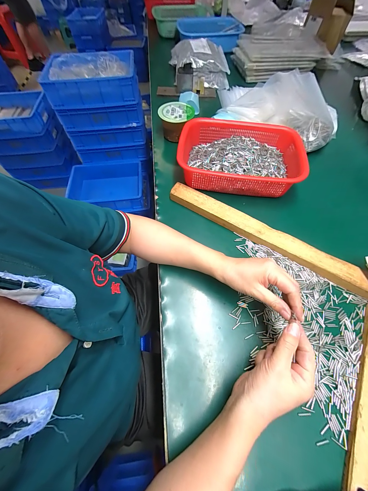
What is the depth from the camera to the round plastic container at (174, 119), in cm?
55.9
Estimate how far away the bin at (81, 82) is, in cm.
93.8
